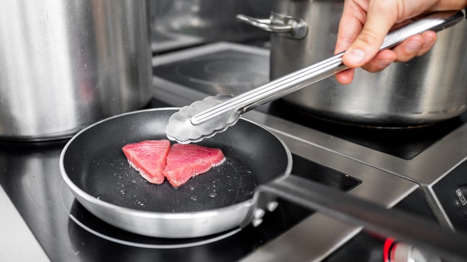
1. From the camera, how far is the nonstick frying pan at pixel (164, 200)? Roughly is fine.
62 centimeters
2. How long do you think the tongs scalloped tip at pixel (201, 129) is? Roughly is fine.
8 centimeters
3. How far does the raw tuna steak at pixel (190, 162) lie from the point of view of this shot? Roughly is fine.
66 centimeters
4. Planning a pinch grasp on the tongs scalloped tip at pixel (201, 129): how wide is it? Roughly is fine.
4 centimeters
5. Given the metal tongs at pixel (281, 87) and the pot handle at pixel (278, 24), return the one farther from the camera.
The pot handle
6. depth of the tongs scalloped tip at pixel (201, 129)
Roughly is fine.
65 centimeters
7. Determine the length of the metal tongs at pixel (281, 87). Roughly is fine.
32 centimeters
